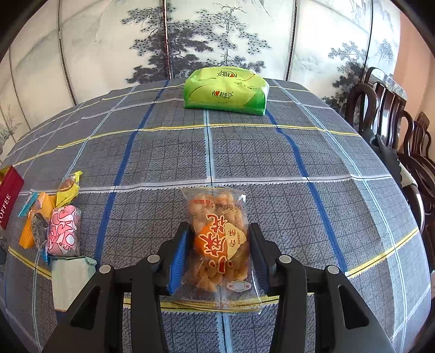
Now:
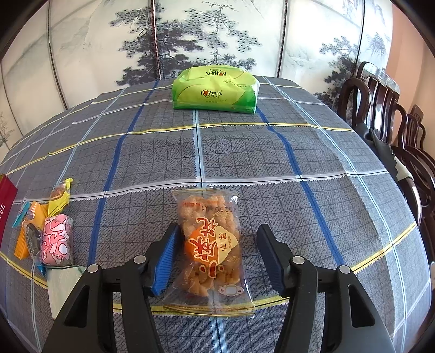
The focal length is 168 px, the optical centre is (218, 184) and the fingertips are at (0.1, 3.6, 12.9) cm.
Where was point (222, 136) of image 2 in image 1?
[233, 136]
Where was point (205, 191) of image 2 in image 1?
[215, 189]
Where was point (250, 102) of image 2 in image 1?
[260, 104]
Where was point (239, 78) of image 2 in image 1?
[249, 80]
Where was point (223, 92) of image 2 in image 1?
[233, 93]
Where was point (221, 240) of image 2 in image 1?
[230, 236]
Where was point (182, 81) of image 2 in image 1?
[193, 81]
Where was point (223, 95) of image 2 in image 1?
[234, 96]
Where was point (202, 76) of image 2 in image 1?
[213, 76]
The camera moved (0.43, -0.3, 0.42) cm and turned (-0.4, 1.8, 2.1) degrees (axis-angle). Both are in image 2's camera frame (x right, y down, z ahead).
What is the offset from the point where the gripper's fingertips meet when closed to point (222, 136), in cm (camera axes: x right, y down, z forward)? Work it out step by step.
Match in image 1: (233, 136)
Lens distortion: small
Without the rotation = (233, 136) rotated by (0.4, -1.8, -2.1) degrees = (226, 134)
Parallax in x = 226 − 222 = 4 px, too small to triangulate
Depth by eye ≈ 20.2 cm
Right of the camera ≈ 0.6 cm
Down from the camera ≈ -6.0 cm
Offset = (right, down, depth) − fingertips = (0.6, -6.0, 20.2) − (0.1, 3.6, 12.9) = (0.5, -9.6, 7.3) cm
Between the fingers? no
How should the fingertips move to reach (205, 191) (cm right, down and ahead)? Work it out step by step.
Match in image 1: (215, 189)
Lens distortion: small
Without the rotation = (215, 189) rotated by (0.4, -1.8, -2.1) degrees = (210, 188)
Parallax in x = 210 − 205 = 5 px, too small to triangulate
Depth by eye ≈ 14.0 cm
Right of the camera = (x − centre x) × depth ÷ focal length = (205 − 218) × 14.0 ÷ 168 = -1.1 cm
Down from the camera = (y − centre y) × depth ÷ focal length = (191 − 184) × 14.0 ÷ 168 = 0.6 cm
Offset = (right, down, depth) − fingertips = (-1.1, 0.6, 14.0) − (0.1, 3.6, 12.9) = (-1.2, -3.0, 1.1) cm
Between the fingers? no
